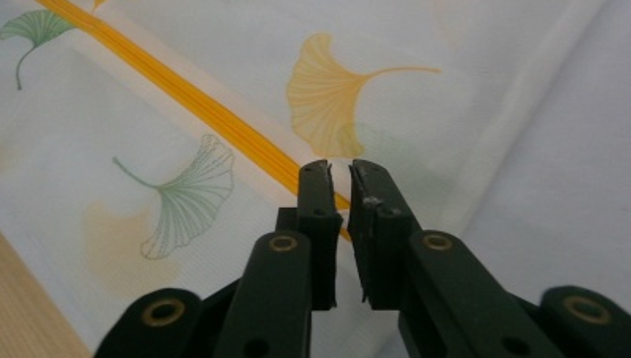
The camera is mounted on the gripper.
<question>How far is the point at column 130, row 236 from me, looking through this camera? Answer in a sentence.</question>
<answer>Its depth is about 14.7 cm.</answer>
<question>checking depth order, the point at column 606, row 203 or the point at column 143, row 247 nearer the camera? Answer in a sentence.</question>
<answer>The point at column 606, row 203 is nearer.</answer>
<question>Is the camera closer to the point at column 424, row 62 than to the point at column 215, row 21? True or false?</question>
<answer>True.</answer>
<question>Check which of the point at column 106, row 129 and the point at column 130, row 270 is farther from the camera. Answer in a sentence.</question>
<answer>The point at column 106, row 129, it's more distant.</answer>
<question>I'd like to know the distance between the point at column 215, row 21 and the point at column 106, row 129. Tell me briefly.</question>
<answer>Looks like 7.6 cm.</answer>
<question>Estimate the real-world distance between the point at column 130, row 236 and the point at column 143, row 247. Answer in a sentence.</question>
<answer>I get 0.8 cm.</answer>
